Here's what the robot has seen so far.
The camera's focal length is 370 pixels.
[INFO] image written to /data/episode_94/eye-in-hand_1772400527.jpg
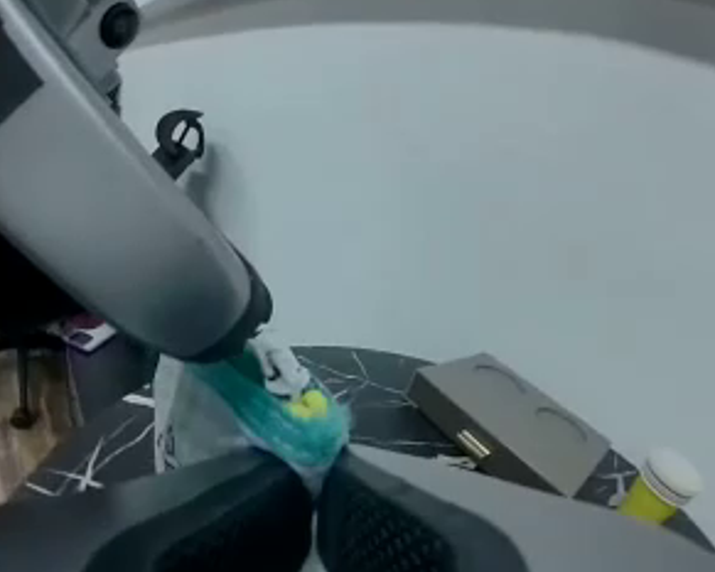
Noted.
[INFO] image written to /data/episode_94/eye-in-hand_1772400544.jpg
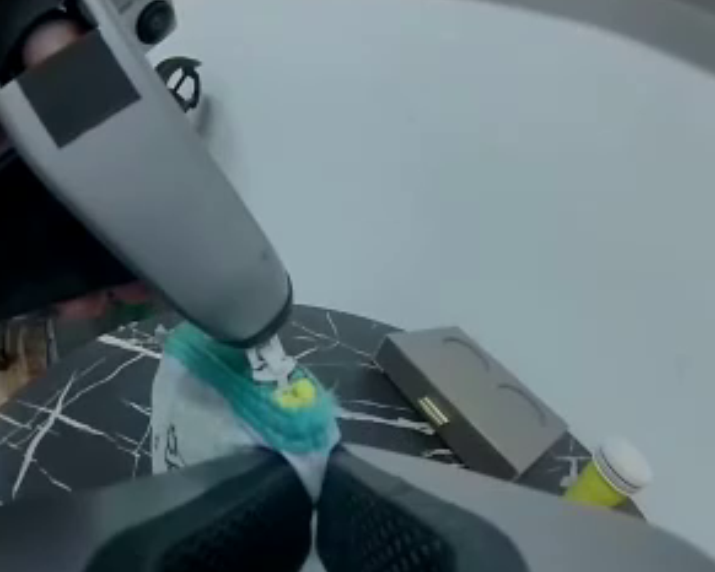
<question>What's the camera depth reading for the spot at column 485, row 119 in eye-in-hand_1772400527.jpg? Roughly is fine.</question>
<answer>approx. 628 millimeters</answer>
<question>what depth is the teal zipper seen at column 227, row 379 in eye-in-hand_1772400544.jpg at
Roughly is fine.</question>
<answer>approx. 109 millimeters</answer>
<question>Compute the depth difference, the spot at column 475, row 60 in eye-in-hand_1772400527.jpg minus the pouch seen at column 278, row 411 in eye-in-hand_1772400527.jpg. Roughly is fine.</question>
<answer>approx. 520 millimeters</answer>
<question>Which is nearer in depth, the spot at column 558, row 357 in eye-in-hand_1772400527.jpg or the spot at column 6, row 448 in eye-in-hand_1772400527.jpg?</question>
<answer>the spot at column 558, row 357 in eye-in-hand_1772400527.jpg</answer>
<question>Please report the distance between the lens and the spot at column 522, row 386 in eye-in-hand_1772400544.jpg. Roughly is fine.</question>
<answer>approx. 537 millimeters</answer>
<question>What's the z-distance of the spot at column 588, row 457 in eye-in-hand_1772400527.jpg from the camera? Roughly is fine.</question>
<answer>approx. 409 millimeters</answer>
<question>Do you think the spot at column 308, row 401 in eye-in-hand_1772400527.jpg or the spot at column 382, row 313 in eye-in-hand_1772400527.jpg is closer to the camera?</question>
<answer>the spot at column 308, row 401 in eye-in-hand_1772400527.jpg</answer>
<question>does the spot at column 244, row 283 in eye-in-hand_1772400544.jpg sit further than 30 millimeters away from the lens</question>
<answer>yes</answer>
